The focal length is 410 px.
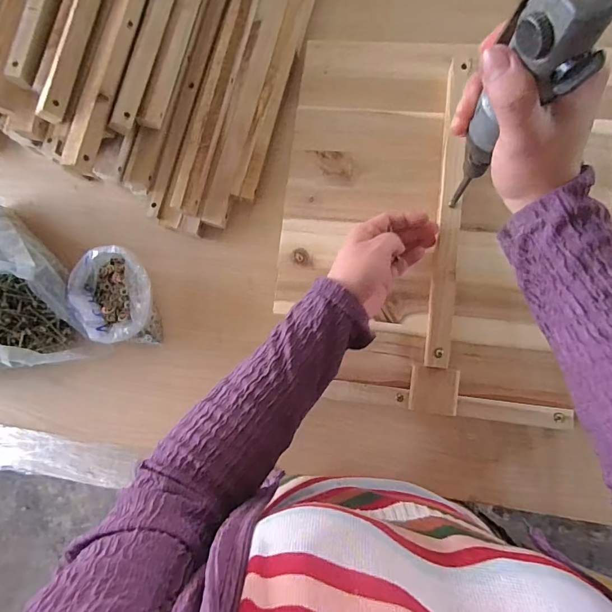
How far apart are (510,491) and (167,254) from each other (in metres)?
0.468

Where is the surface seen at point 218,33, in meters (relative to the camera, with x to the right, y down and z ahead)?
(-0.108, -0.337, 0.504)

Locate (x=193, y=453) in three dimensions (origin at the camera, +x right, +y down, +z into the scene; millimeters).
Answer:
(-86, 113, 311)

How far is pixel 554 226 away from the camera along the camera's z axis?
257 millimetres

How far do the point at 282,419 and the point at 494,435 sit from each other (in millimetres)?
243

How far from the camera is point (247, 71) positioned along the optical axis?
49.4cm

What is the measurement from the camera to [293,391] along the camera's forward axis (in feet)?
1.126

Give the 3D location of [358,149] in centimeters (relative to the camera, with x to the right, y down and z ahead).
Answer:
(6.1, -18.0, 46.8)

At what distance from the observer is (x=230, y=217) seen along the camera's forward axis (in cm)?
49.4

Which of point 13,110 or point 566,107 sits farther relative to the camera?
point 13,110

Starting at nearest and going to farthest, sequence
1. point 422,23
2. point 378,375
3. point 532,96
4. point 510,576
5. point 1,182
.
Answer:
point 532,96
point 510,576
point 378,375
point 422,23
point 1,182

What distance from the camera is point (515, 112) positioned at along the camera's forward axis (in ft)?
0.703

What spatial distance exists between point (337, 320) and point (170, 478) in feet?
0.584

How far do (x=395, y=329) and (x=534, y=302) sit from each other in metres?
0.160

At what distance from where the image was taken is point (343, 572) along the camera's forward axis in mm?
215

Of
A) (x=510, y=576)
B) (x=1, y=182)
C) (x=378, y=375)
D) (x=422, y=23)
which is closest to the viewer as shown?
(x=510, y=576)

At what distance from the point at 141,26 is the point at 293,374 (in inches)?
16.31

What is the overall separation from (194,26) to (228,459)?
487mm

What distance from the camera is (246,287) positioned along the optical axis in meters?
0.477

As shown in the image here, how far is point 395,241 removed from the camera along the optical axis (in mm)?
380

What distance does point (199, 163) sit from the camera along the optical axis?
47.3cm

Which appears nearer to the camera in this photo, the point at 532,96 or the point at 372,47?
the point at 532,96
